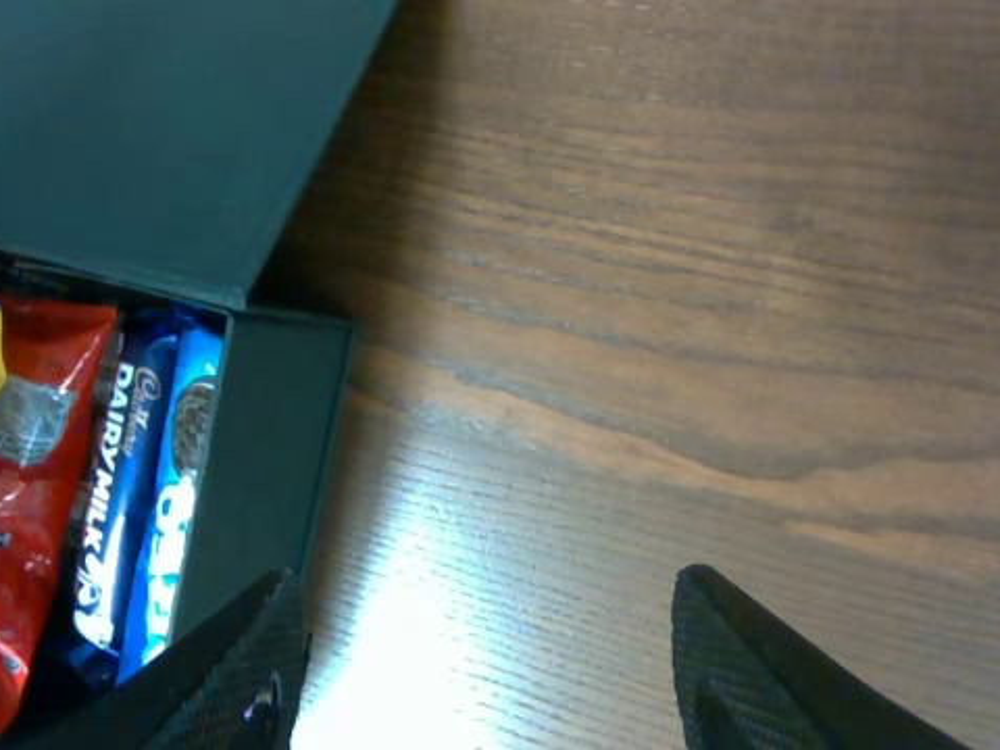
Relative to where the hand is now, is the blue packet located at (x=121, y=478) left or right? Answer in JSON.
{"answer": "left"}

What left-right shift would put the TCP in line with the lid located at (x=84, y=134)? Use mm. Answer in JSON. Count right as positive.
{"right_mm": -128}

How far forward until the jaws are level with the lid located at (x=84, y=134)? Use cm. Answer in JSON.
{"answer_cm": 15.6}

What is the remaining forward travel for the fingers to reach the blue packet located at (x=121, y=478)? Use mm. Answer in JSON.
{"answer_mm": 134}

